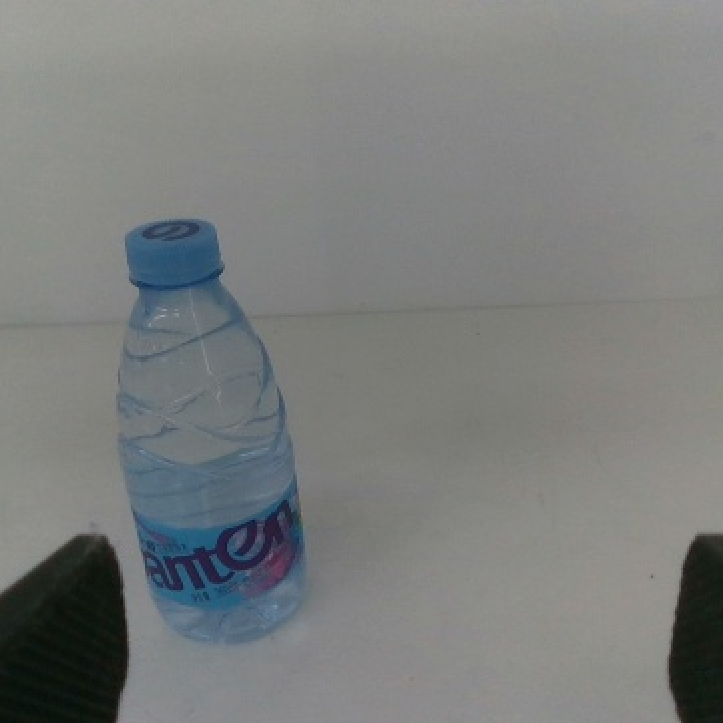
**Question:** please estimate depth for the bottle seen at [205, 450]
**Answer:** 325 mm

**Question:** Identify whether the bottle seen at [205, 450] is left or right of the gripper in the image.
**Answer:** left

